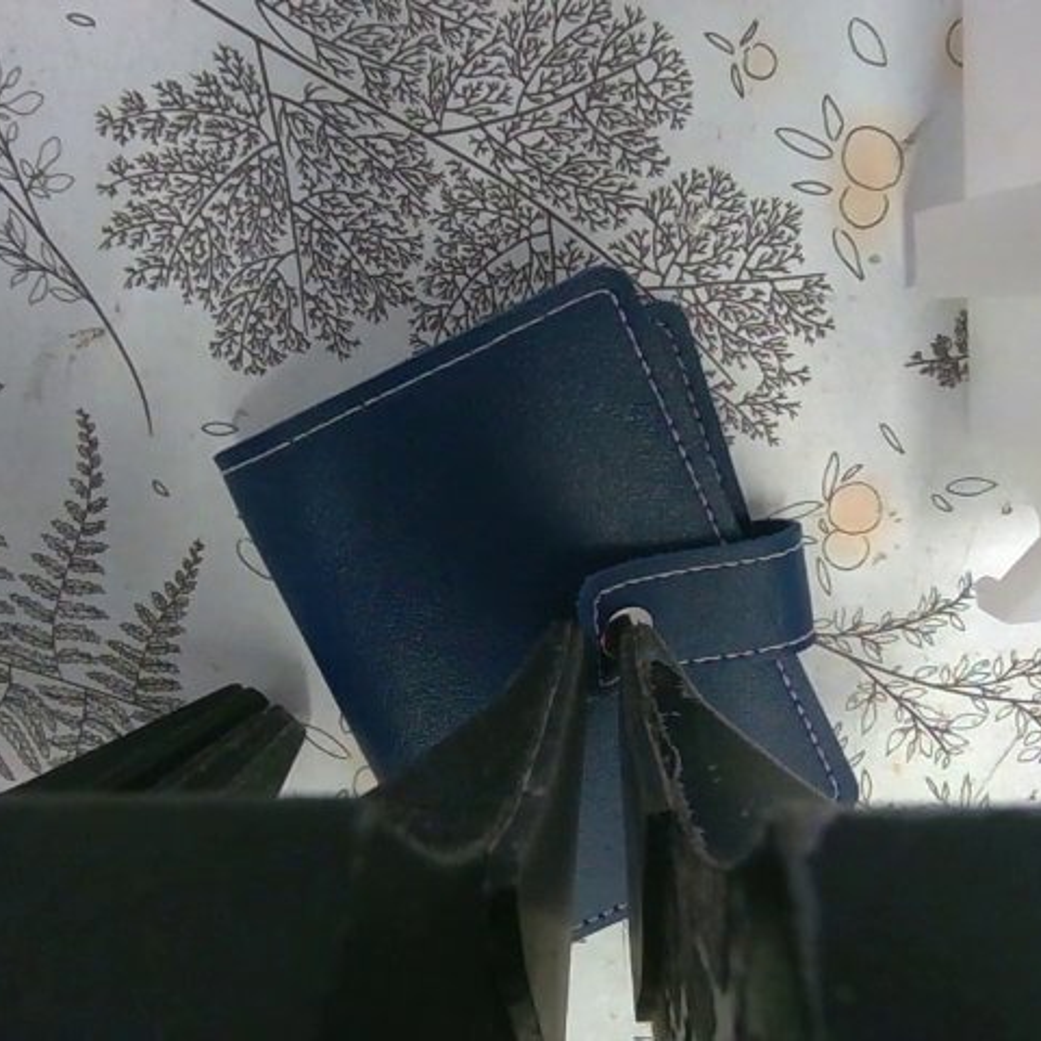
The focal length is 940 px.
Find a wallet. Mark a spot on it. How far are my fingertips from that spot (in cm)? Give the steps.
Where the fingertips would meet: at (600, 647), depth ≈ 14.9 cm
Wallet: at (497, 497), depth ≈ 15.0 cm
Ahead = object depth - fingertip depth = 15.0 - 14.9 = 0.1 cm
Right of the fingertips ≈ -1.6 cm
Down from the fingertips ≈ -2.4 cm
Distance = √(ahead² + right² + down²) = √(0.1² + (-1.6)² + (-2.4)²) = 2.9 cm
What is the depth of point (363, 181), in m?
0.150
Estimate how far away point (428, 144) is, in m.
0.149
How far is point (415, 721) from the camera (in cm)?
16.0
